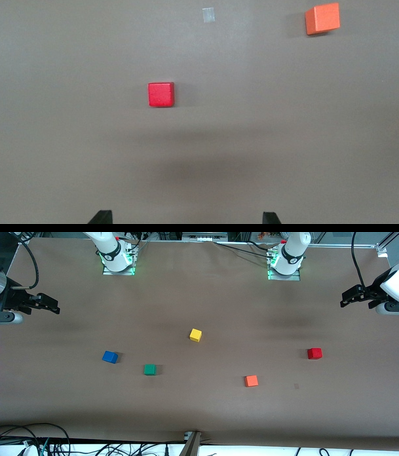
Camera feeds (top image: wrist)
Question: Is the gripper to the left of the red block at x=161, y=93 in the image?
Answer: no

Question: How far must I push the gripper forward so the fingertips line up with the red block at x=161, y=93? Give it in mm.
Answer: 382 mm

